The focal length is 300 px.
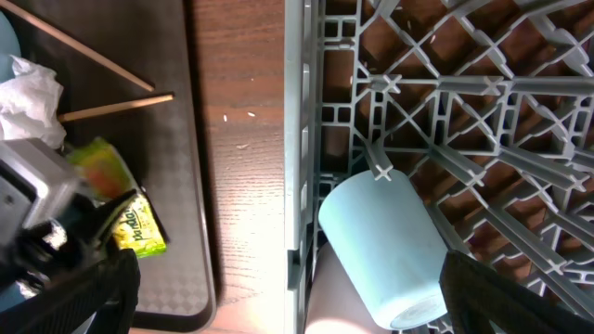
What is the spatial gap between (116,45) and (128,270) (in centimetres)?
26.6

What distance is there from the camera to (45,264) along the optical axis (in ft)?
0.688

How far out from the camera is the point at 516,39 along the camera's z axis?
0.743 feet

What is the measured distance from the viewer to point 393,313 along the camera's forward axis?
6.54 inches

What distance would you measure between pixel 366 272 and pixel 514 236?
123 millimetres

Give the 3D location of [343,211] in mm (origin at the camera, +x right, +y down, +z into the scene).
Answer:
(33, 31, 203)

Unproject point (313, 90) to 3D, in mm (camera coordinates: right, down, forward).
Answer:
(13, -51, 205)

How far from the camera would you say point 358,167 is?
26.0cm

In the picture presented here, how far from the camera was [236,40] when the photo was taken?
26.4 centimetres

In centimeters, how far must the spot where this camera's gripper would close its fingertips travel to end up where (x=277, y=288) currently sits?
25.2

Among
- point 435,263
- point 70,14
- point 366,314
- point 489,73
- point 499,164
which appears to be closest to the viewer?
point 435,263

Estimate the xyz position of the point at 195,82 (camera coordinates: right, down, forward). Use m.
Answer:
(-0.092, -0.077, 0.279)

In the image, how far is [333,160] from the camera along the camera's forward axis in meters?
0.271

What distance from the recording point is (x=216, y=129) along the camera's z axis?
0.288 metres

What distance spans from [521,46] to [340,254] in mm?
209

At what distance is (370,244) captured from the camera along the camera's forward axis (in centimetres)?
18.3

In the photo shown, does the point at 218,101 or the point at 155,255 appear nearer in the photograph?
the point at 218,101

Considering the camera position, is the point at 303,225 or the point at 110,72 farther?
the point at 110,72

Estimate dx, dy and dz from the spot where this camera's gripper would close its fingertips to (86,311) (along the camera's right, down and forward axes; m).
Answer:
(-0.048, -0.001, -0.025)

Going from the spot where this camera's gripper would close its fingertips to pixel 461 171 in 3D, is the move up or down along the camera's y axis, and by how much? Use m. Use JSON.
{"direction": "up", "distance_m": 0.031}

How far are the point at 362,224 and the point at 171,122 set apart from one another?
206 mm

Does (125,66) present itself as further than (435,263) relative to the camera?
Yes

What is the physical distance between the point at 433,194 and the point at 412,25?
0.144 m

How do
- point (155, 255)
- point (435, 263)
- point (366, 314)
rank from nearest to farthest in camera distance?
point (435, 263), point (366, 314), point (155, 255)

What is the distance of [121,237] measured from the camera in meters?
0.317

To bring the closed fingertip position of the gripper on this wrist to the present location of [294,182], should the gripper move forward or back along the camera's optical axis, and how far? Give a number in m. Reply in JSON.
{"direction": "forward", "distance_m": 0.088}

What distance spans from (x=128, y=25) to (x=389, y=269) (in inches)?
11.61
